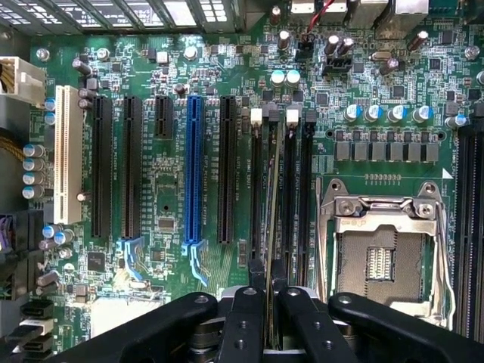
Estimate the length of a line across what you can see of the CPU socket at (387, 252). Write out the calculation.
Actual span ≈ 7.4 cm
Opposite edges: (319, 250), (446, 254)
Span in the image = √((446 - 319)² + (254 - 250)²) = 127 px
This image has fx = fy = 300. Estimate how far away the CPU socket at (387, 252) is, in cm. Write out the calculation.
Depth = focal length × actual span / span in the image = 300 × 7.4 / 127 = 17.5 cm
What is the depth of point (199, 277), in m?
0.176
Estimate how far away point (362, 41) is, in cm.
18.1
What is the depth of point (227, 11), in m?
0.164
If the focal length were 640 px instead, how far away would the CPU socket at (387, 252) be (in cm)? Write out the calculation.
Depth = focal length × actual span / span in the image = 640 × 7.4 / 127 = 37.3 cm
